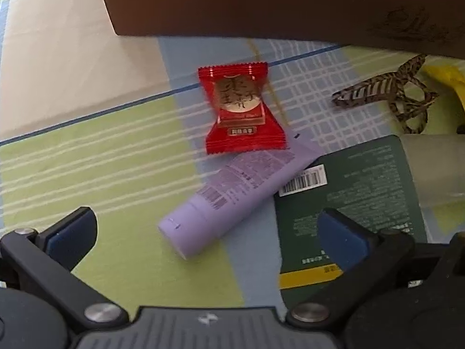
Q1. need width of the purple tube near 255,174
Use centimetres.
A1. I'd say 3.1 cm.

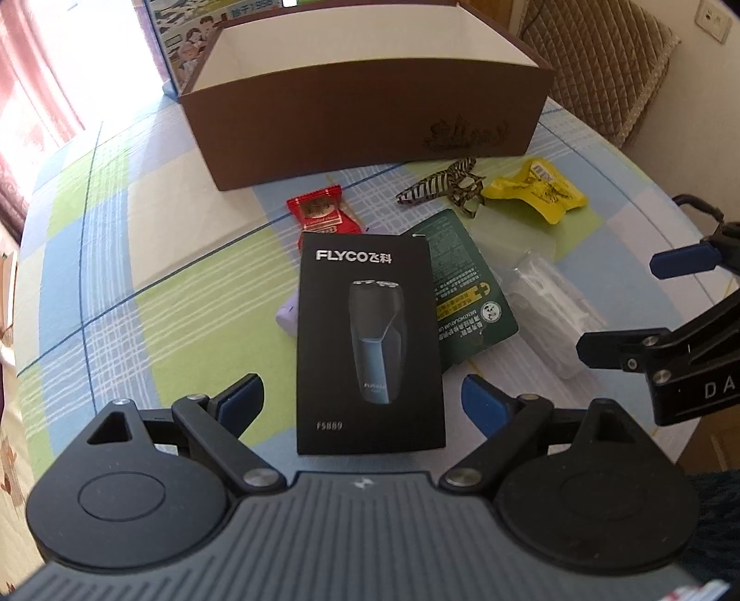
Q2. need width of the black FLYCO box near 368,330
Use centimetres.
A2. I'd say 7.7 cm.

